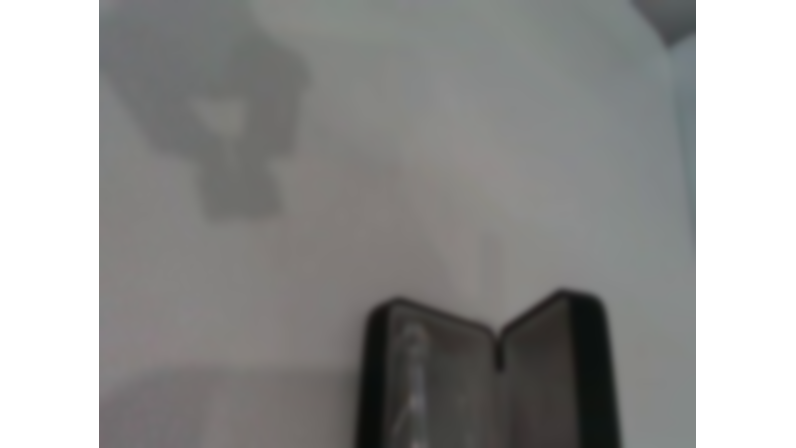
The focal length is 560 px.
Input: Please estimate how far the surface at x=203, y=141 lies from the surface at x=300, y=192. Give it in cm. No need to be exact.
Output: 4 centimeters
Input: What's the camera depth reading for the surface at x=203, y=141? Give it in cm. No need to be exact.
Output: 22 centimeters
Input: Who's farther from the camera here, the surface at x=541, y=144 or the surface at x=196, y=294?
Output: the surface at x=541, y=144
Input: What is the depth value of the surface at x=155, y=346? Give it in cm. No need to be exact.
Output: 19 centimeters
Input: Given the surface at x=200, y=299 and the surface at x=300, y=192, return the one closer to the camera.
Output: the surface at x=200, y=299
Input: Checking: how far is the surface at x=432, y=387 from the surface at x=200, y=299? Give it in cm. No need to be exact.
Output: 10 centimeters
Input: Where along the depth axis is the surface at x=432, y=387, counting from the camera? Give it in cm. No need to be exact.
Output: 24 centimeters
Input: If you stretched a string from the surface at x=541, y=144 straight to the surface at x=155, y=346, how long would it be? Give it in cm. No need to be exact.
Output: 27 centimeters
